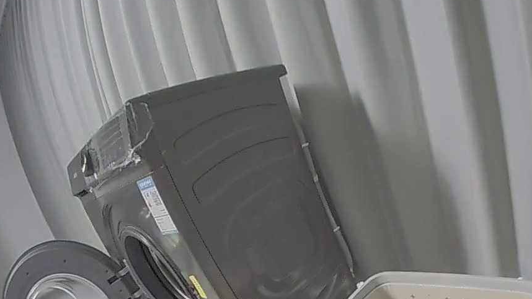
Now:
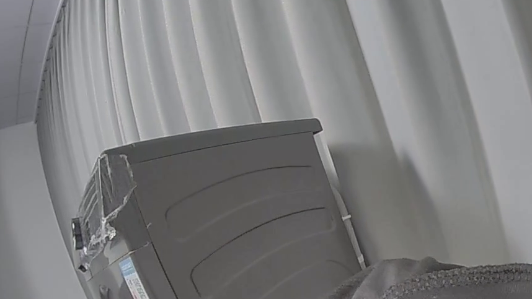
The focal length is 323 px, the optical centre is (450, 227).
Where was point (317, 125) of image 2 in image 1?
[283, 70]
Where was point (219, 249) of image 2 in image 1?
[212, 170]
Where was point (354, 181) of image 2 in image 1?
[314, 115]
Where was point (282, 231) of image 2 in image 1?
[257, 156]
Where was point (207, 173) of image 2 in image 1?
[202, 113]
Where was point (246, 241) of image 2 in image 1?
[231, 164]
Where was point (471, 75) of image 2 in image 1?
[414, 33]
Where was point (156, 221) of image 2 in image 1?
[169, 150]
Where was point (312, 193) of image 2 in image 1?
[279, 126]
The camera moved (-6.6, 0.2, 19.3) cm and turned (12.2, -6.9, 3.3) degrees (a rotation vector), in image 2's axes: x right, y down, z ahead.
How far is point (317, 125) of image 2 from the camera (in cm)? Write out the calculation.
Same point in image 1: (283, 70)
Lens distortion: too large to triangulate
Estimated depth ≈ 61.1 cm
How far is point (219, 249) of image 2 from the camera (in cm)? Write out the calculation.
Same point in image 1: (212, 170)
Lens distortion: too large to triangulate
Estimated depth ≈ 38.6 cm
